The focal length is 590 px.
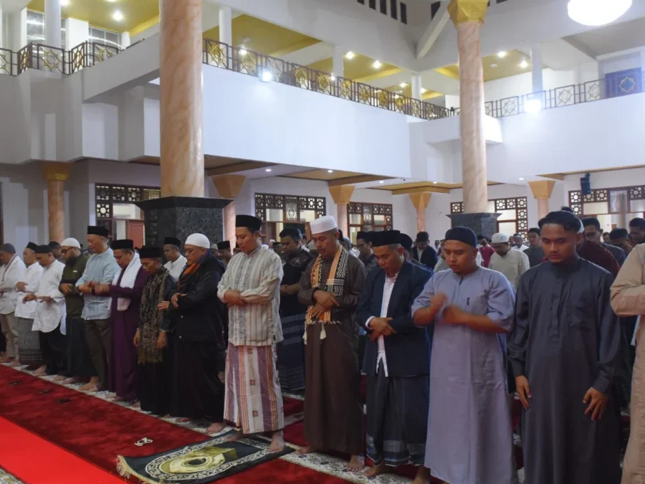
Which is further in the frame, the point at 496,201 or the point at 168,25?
the point at 496,201

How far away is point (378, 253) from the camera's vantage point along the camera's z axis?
113 inches

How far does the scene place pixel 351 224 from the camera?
52.4 feet

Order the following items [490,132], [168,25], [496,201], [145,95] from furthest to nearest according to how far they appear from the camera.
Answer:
[496,201] → [490,132] → [145,95] → [168,25]

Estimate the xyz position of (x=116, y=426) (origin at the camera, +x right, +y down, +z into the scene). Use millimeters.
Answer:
(-1373, 1227, 3867)

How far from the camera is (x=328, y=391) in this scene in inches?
123

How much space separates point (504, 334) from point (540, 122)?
36.6 ft

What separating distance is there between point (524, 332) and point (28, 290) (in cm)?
486

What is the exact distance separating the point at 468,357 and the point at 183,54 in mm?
4758

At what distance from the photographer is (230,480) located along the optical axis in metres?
2.94

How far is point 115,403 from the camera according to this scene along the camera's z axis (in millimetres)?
4434

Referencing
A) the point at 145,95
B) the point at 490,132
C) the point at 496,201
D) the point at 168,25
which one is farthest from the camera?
the point at 496,201

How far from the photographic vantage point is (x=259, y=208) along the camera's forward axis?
523 inches

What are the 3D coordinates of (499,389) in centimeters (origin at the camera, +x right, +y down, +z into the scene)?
(74, 62, 251)

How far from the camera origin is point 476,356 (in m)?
2.53

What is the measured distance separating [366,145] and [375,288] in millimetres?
9148

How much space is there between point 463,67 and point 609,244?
6.17m

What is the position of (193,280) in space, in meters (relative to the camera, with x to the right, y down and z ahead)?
(-0.84, 0.25, 3.77)

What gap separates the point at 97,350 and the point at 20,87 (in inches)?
263

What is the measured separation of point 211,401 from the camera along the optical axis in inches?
152

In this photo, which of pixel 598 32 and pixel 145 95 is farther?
pixel 598 32

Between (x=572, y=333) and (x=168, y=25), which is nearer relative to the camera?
(x=572, y=333)

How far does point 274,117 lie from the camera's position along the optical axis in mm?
9704
